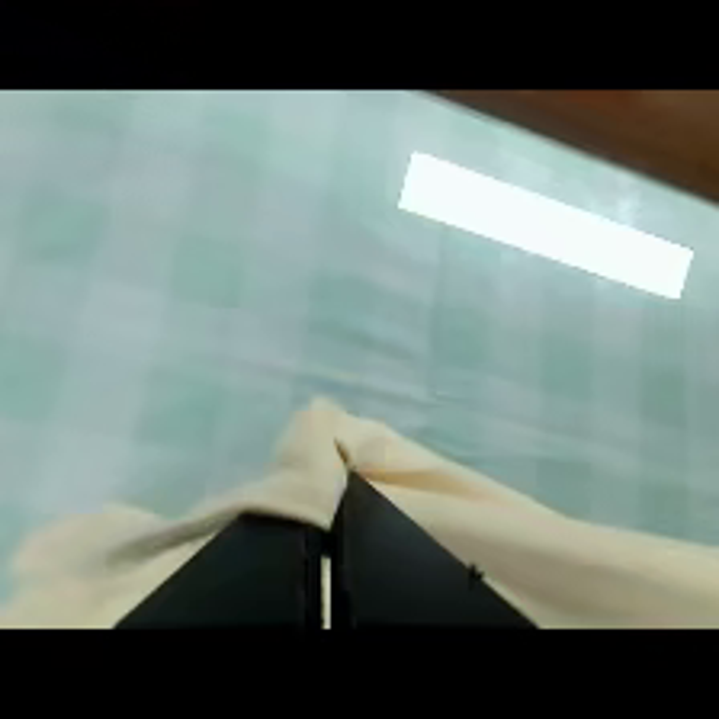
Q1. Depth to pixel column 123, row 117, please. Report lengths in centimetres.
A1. 41.4 centimetres.

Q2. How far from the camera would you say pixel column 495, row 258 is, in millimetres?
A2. 470 millimetres.

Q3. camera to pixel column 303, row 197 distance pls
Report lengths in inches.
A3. 17.2 inches.

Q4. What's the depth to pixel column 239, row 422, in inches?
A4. 15.4 inches.

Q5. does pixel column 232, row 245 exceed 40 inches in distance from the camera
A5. No.

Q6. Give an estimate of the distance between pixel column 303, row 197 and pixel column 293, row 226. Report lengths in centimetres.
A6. 2.0 centimetres.

